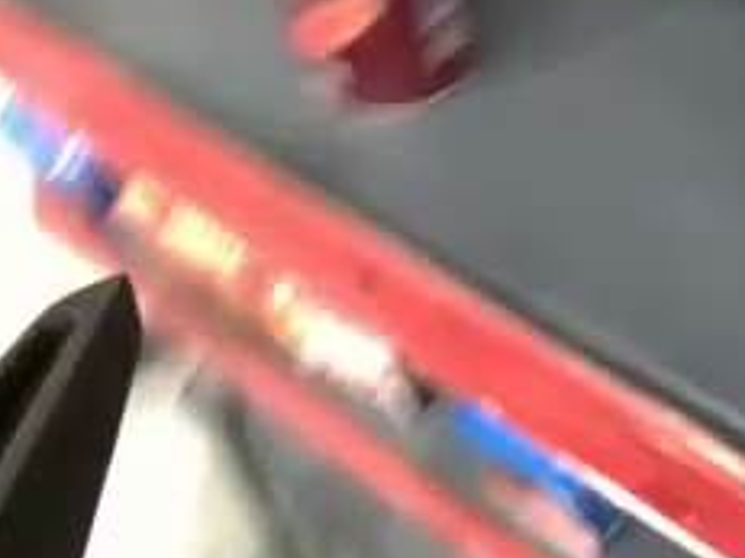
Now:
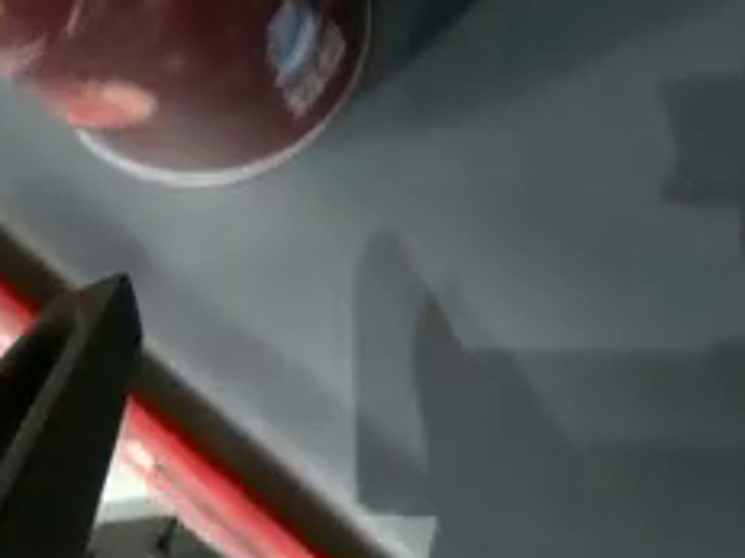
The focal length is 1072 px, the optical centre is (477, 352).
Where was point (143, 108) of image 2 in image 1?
[344, 14]
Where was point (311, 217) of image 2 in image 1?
[435, 99]
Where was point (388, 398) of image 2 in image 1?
[483, 182]
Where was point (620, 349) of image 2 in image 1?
[620, 141]
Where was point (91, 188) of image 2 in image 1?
[312, 100]
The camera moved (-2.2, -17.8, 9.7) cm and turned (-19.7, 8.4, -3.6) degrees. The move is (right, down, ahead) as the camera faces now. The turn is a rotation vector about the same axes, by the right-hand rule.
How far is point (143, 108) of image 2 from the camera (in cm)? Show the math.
In image 1: (344, 14)
Lens distortion: small
Without the rotation = (344, 14) rotated by (19.7, -8.4, 3.6) degrees = (175, -499)
Disparity in y = -499 − 108 = -607 px
Pixels from centre = -499 − 352 = -851 px
Depth = (focal length × move down − pixels from centre × move ahead) / disparity = (1072 × (-17.8) − (-851) × 9.7) / (-607) = (-19081.6 − (-8254.7)) / (-607) = -10826.9 / (-607) = 17.8 cm
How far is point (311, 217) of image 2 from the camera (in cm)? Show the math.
In image 1: (435, 99)
Lens distortion: small
Without the rotation = (435, 99) rotated by (19.7, -8.4, 3.6) degrees = (286, -361)
Disparity in y = -361 − 217 = -578 px
Pixels from centre = -361 − 352 = -713 px
Depth = (focal length × move down − pixels from centre × move ahead) / disparity = (1072 × (-17.8) − (-713) × 9.7) / (-578) = (-19081.6 − (-6916.1)) / (-578) = -12165.5 / (-578) = 21.0 cm
